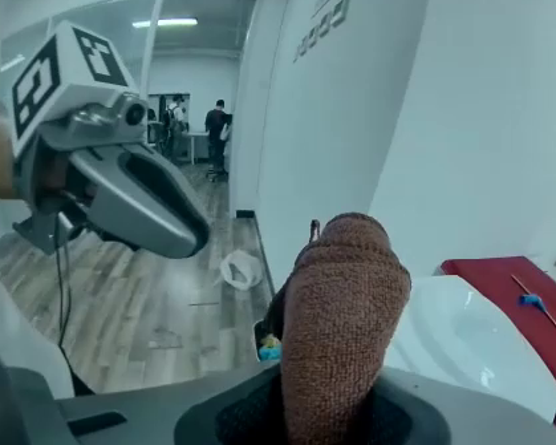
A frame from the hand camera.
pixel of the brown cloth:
[336, 319]
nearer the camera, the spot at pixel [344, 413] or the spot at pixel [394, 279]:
the spot at pixel [344, 413]
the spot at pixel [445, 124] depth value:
31.2 centimeters
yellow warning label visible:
false
